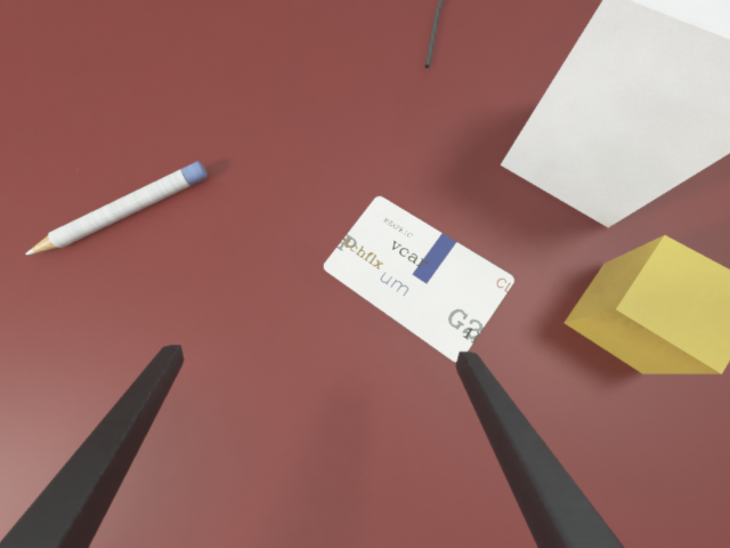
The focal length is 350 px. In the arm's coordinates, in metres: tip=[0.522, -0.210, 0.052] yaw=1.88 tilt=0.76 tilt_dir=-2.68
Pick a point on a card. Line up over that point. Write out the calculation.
Card: pixel (419, 276)
Where the gripper would land, going straight down: (341, 363)
Offset right in the image ~ 0.041 m
Offset up in the image ~ 0.046 m
Image right, in the arm's axes = (cos(yaw), sin(yaw)) = (cos(1.88), sin(1.88)) = (-0.304, 0.953)
Image up, in the arm's axes = (-sin(yaw), cos(yaw)) = (-0.953, -0.304)
Move = offset right * image right + offset up * image up = 0.041 * (-0.304, 0.953) + 0.046 * (-0.953, -0.304) = (-0.056, 0.025) m
Goal = tip + move = (0.522, -0.210) + (-0.056, 0.025) = (0.466, -0.185) m
Length of the move = sqrt((-0.056)**2 + 0.025**2) = 0.061 m
Lined up before moving (within 0.02 m)? 0.061 >= 0.02, so no
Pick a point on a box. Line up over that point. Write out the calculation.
Box: pixel (660, 98)
Where the gripper would land, going straight down: (341, 363)
Offset right in the image ~ 0.116 m
Offset up in the image ~ 0.089 m
Image right, in the arm's axes = (cos(yaw), sin(yaw)) = (cos(1.88), sin(1.88)) = (-0.304, 0.953)
Image up, in the arm's axes = (-sin(yaw), cos(yaw)) = (-0.953, -0.304)
Move = offset right * image right + offset up * image up = 0.116 * (-0.304, 0.953) + 0.089 * (-0.953, -0.304) = (-0.120, 0.083) m
Goal = tip + move = (0.522, -0.210) + (-0.120, 0.083) = (0.402, -0.127) m
Length of the move = sqrt((-0.120)**2 + 0.083**2) = 0.146 m
Lined up before moving (within 0.02 m)? 0.146 >= 0.02, so no
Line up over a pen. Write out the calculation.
Pen: pixel (122, 208)
Where the gripper would land, going straight down: (341, 363)
Offset right in the image ~ -0.133 m
Offset up in the image ~ 0.089 m
Image right, in the arm's axes = (cos(yaw), sin(yaw)) = (cos(1.88), sin(1.88)) = (-0.304, 0.953)
Image up, in the arm's axes = (-sin(yaw), cos(yaw)) = (-0.953, -0.304)
Move = offset right * image right + offset up * image up = -0.133 * (-0.304, 0.953) + 0.089 * (-0.953, -0.304) = (-0.044, -0.154) m
Goal = tip + move = (0.522, -0.210) + (-0.044, -0.154) = (0.478, -0.364) m
Length of the move = sqrt((-0.044)**2 + (-0.154)**2) = 0.160 m
Lined up before moving (within 0.02 m)? 0.160 >= 0.02, so no
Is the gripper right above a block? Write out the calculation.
Block: pixel (667, 309)
Where the gripper would land, going straight down: (341, 363)
Offset right in the image ~ 0.127 m
Offset up in the image ~ 0.022 m
Image right, in the arm's axes = (cos(yaw), sin(yaw)) = (cos(1.88), sin(1.88)) = (-0.304, 0.953)
Image up, in the arm's axes = (-sin(yaw), cos(yaw)) = (-0.953, -0.304)
Move = offset right * image right + offset up * image up = 0.127 * (-0.304, 0.953) + 0.022 * (-0.953, -0.304) = (-0.060, 0.114) m
Goal = tip + move = (0.522, -0.210) + (-0.060, 0.114) = (0.462, -0.096) m
Length of the move = sqrt((-0.060)**2 + 0.114**2) = 0.129 m
Lined up (within 0.02 m)? 0.129 >= 0.02, so no
